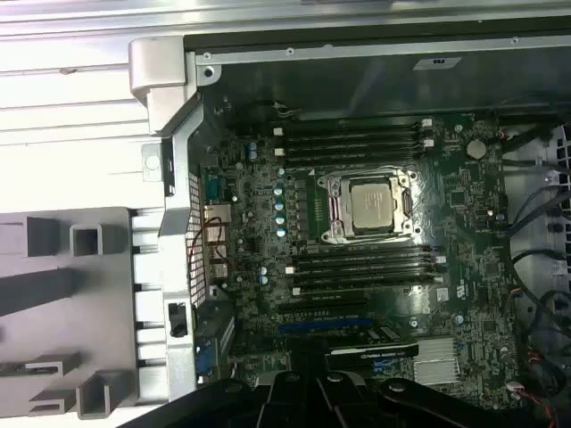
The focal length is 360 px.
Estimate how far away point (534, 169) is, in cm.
37.4
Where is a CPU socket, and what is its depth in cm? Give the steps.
Pixel: (371, 200)
Edge pixels: (329, 207), (412, 203)
Size in the image = √((412 - 329)² + (207 - 203)²) = 83 px
Real size ≈ 8.4 cm
Distance = focal length × real size / size in the image = 360 × 8.4 / 83 = 36.4 cm
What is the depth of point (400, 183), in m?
0.36
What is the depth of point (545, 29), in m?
0.21
